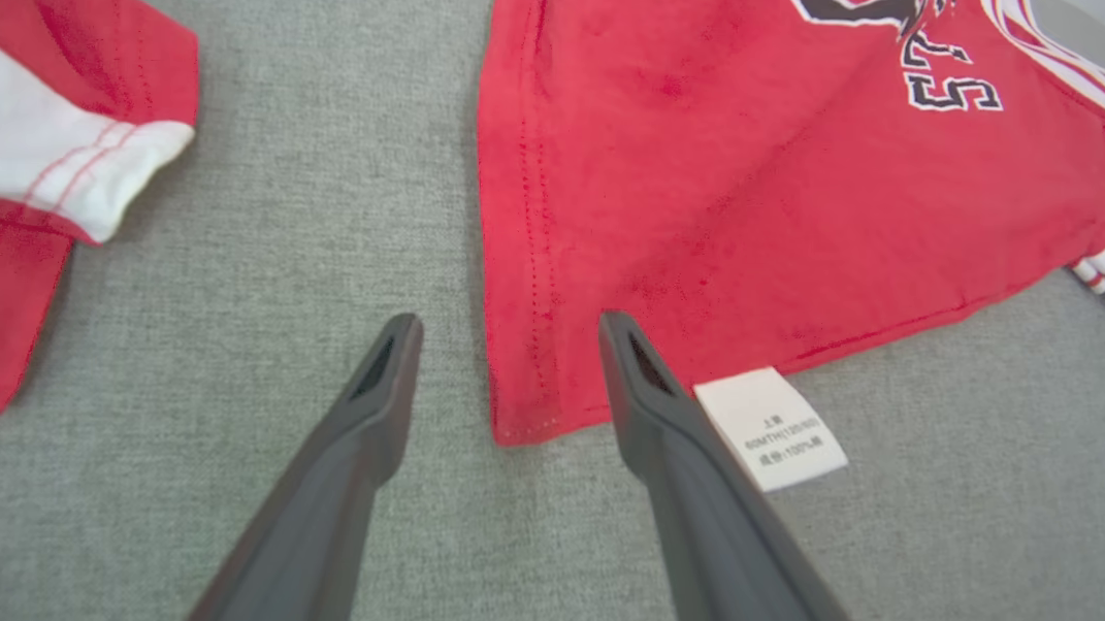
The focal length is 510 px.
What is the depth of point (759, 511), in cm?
6.2
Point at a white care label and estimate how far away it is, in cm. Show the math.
Pixel: (769, 427)
Edge pixels: (739, 375), (807, 480)
Apparent size = √((807 − 739)² + (480 − 375)²) = 125 px
Real size ≈ 2.9 cm
Depth = focal length × real size / apparent size = 510 × 2.9 / 125 = 11.8 cm
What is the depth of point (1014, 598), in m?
0.144
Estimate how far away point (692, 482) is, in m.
0.067
